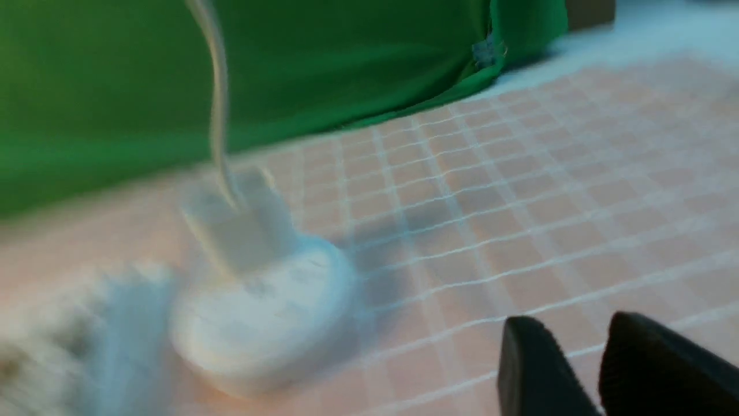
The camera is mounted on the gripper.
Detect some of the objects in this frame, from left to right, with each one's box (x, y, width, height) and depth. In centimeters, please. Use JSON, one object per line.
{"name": "green cloth", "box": [0, 0, 567, 218], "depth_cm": 61.4}
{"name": "white power adapter", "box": [171, 0, 186, 395], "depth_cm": 36.9}
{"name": "white round power strip", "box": [172, 237, 185, 159], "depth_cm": 34.8}

